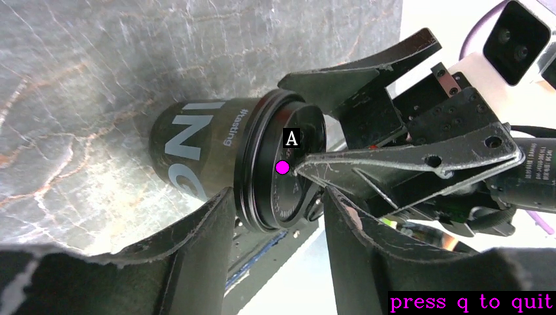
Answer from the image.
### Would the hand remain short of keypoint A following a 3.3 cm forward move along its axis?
No.

